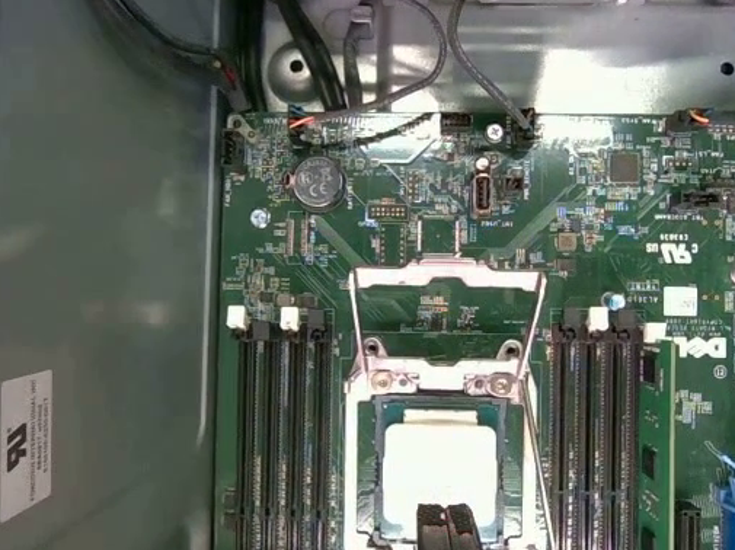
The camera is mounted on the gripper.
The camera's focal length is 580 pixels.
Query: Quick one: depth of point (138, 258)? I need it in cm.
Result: Point (138, 258) appears at a camera distance of 18.1 cm.
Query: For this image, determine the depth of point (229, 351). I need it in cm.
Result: The distance between the lens and point (229, 351) is 23.5 cm.
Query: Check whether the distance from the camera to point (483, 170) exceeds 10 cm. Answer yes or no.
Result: yes
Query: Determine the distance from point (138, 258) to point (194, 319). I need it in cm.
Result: A straight line from point (138, 258) to point (194, 319) would be 4.7 cm long.
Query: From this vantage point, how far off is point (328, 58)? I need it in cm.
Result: Point (328, 58) sits 25.0 cm from the camera.
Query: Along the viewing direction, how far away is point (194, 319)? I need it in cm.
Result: From the viewpoint of this photo, point (194, 319) is 22.2 cm away.
